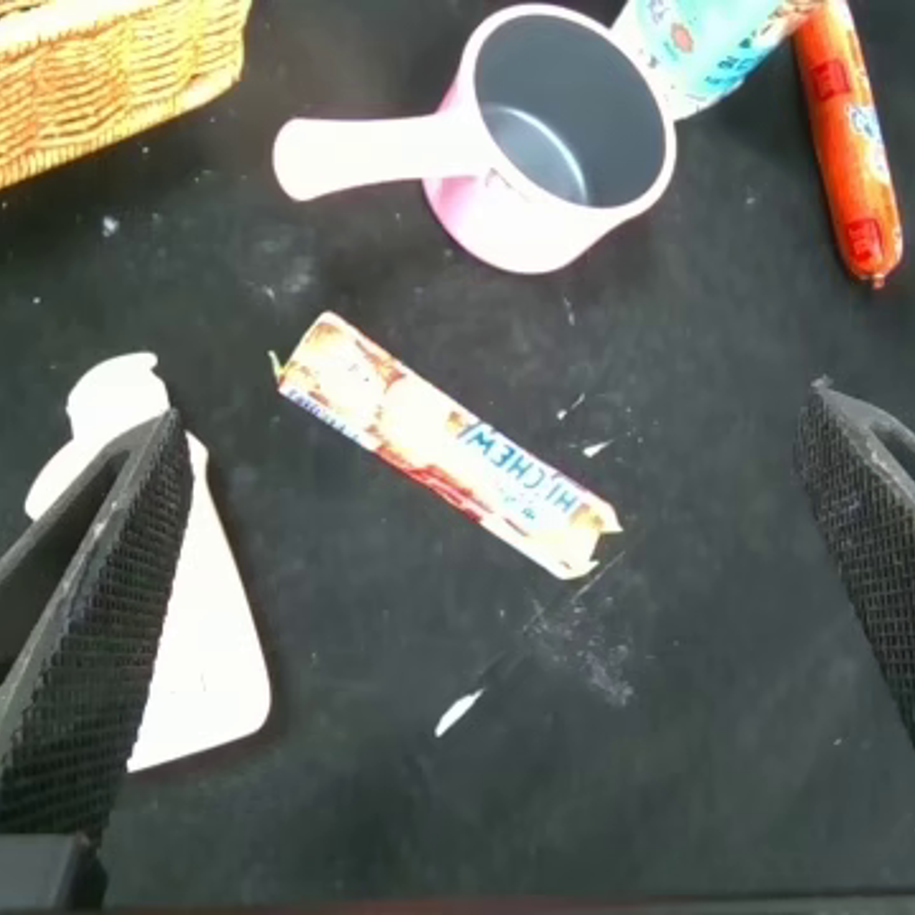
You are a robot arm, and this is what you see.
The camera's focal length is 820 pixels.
To pick up the handle located at (x=331, y=153), how wide is it across? Give it in cm. Digits only.

1.9

